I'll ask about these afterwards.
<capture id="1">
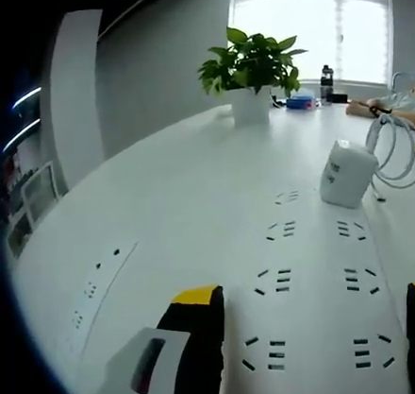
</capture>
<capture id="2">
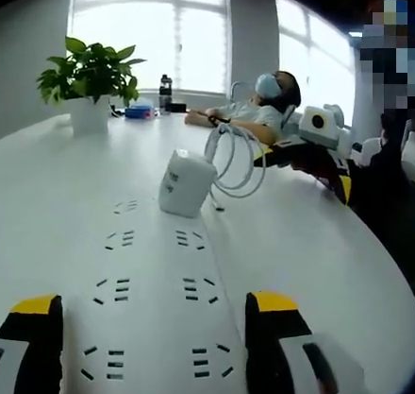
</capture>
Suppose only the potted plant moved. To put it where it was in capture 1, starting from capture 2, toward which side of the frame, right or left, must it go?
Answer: right
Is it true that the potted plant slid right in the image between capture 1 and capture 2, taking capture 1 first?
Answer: no
